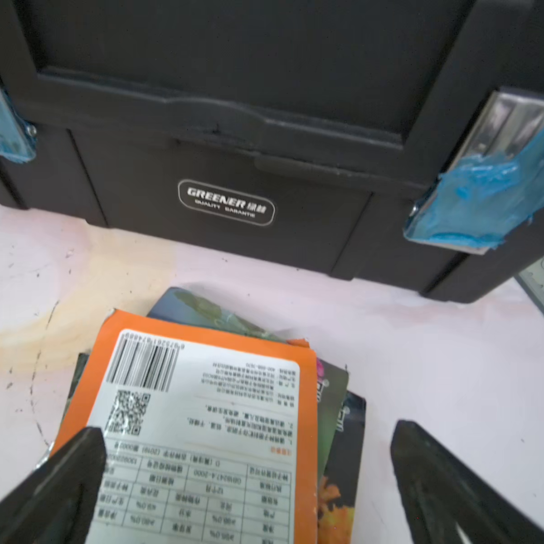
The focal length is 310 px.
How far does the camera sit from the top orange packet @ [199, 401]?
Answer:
144 millimeters
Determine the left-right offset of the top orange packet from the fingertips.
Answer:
22 millimeters left
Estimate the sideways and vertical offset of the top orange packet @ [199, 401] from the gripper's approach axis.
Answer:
22 millimeters left, 30 millimeters down
